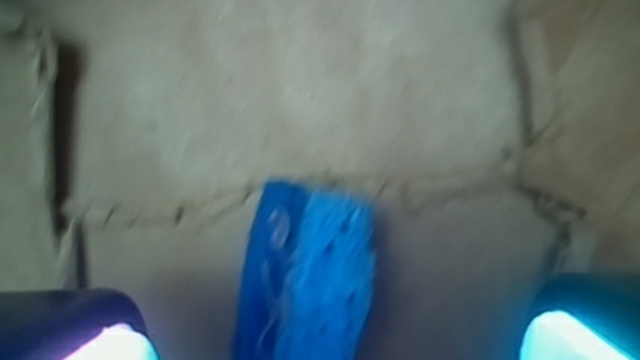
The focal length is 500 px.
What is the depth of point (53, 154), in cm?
10.9
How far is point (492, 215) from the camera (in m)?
0.10
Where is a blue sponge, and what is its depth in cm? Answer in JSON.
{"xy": [308, 266], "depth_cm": 7.9}
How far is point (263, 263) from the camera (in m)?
0.08
